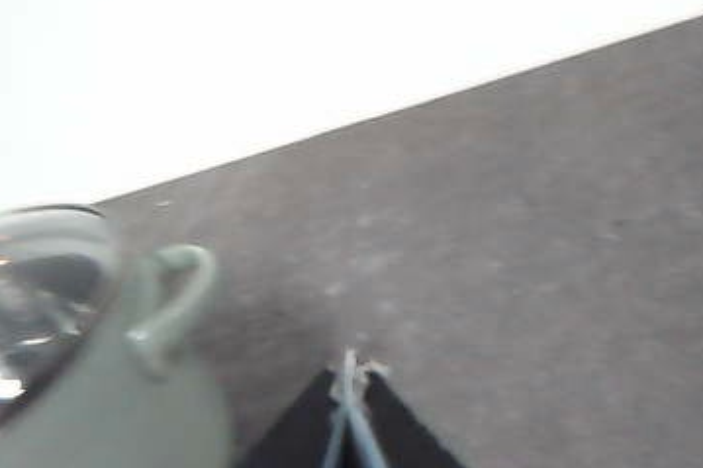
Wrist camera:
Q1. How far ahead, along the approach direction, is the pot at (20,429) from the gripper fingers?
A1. 16.2 cm

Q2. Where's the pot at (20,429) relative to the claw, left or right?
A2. left

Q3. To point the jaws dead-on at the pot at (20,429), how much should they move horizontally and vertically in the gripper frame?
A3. left 12.4 cm / down 12.0 cm

